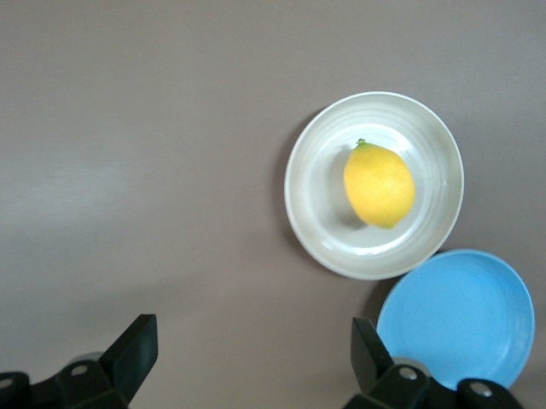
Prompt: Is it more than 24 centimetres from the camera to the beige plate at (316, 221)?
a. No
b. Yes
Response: b

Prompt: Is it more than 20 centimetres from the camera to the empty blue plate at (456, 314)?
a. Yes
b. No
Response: a

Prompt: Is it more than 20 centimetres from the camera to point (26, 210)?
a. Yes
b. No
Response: a

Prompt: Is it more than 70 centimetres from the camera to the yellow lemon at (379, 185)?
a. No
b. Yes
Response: a

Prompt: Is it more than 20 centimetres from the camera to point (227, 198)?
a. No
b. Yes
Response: b

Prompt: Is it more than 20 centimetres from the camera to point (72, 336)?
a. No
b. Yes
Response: b

